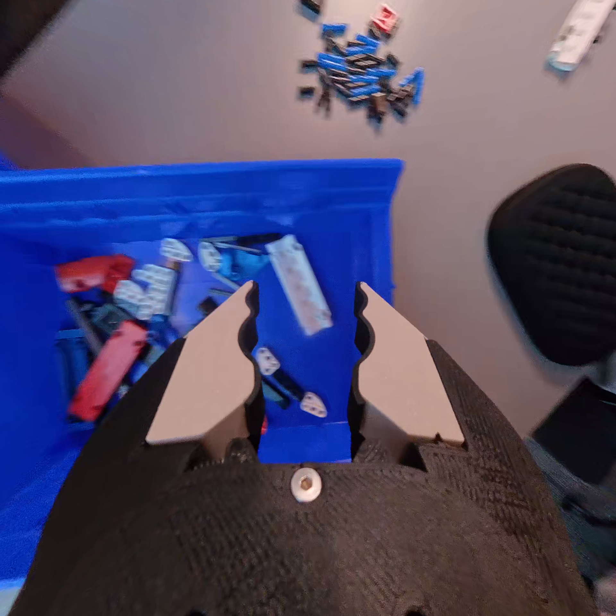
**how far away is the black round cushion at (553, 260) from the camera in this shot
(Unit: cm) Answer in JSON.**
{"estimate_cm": 23.4}

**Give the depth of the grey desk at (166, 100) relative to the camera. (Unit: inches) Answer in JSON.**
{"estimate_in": 8.7}

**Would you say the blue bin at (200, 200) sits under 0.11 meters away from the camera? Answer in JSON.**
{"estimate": false}

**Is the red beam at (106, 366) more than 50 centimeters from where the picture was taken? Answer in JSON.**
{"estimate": false}

